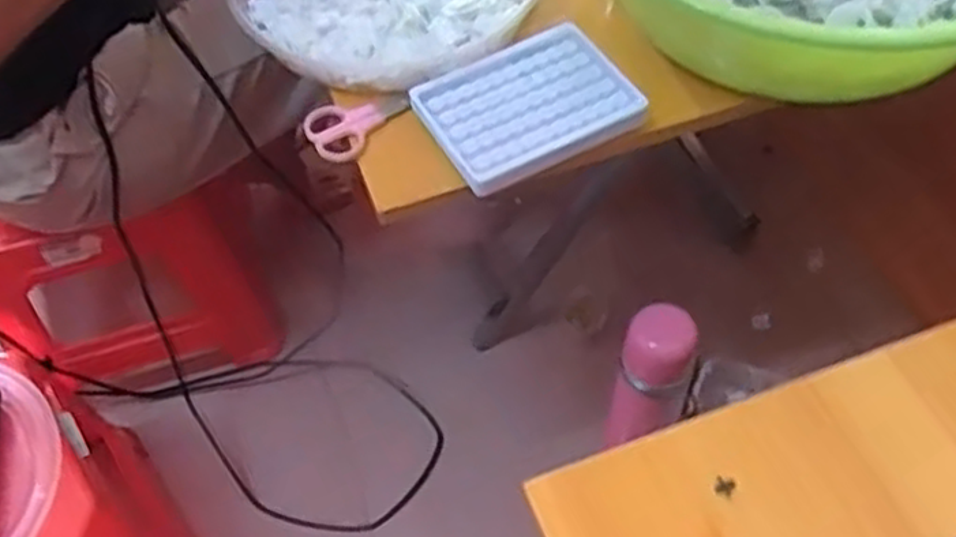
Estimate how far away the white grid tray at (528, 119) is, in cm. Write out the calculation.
Endpoints: (439, 146), (615, 66)
Real span ~ 12.7 cm
Span in pixels = sqrt((615 - 439)**2 + (146 - 66)**2) = 193 px
Focal length ~ 930 px
Distance = focal length * real span / span in pixels = 930 * 12.7 / 193 = 61.2 cm
